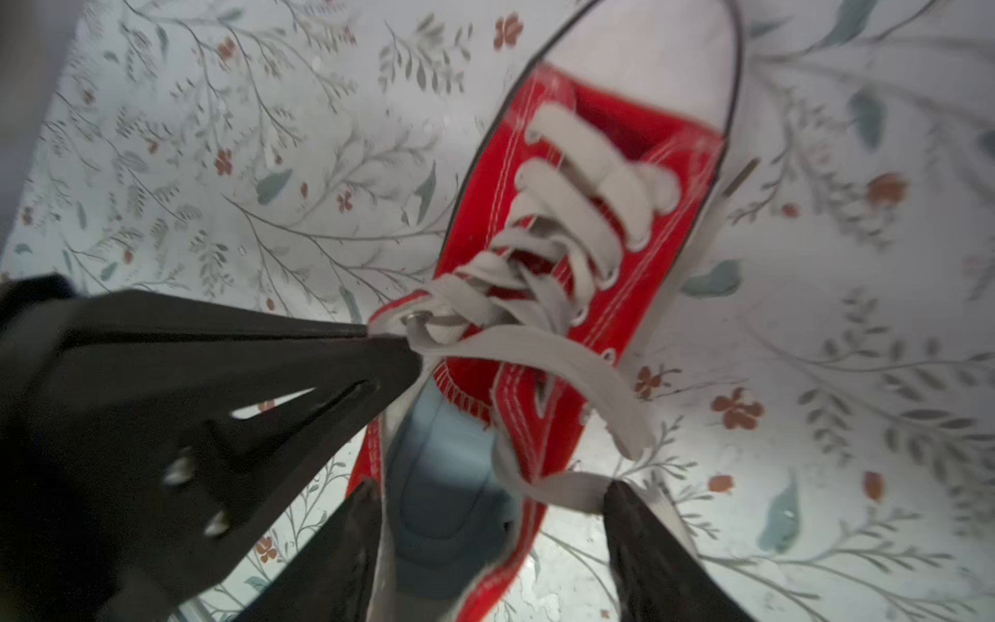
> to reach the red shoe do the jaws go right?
Yep
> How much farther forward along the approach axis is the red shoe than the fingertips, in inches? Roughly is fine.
2 inches
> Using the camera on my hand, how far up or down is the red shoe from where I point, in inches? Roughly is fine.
Up 3 inches
